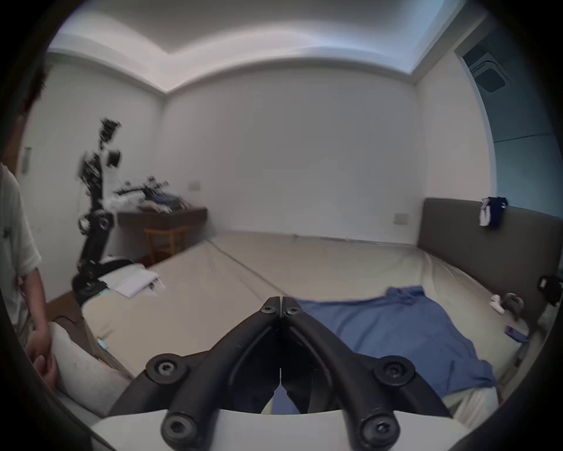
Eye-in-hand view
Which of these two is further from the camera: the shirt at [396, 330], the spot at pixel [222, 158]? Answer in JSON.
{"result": "spot at pixel [222, 158]"}
